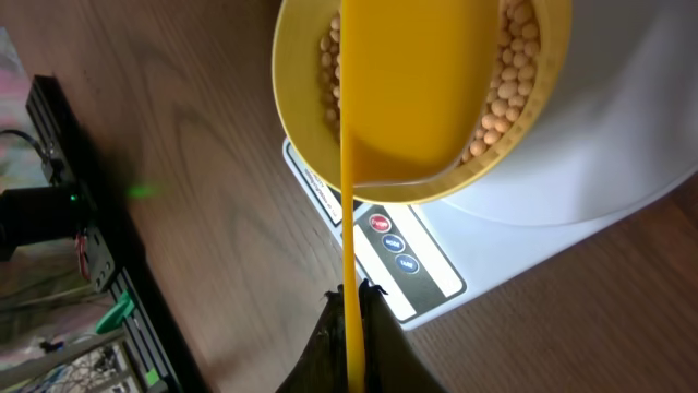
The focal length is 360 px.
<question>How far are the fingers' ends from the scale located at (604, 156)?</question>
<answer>121 mm</answer>
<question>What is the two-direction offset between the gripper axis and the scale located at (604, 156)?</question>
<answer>right by 102 mm, up by 28 mm</answer>
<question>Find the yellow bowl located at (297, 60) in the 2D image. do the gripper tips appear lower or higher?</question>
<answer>lower</answer>
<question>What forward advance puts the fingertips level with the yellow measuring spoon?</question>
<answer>33 mm</answer>
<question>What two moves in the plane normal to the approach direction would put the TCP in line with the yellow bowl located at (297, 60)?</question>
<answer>left by 22 mm, up by 60 mm</answer>
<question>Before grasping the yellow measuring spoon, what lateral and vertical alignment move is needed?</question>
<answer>right by 20 mm, up by 69 mm</answer>
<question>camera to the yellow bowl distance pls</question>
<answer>155 mm</answer>
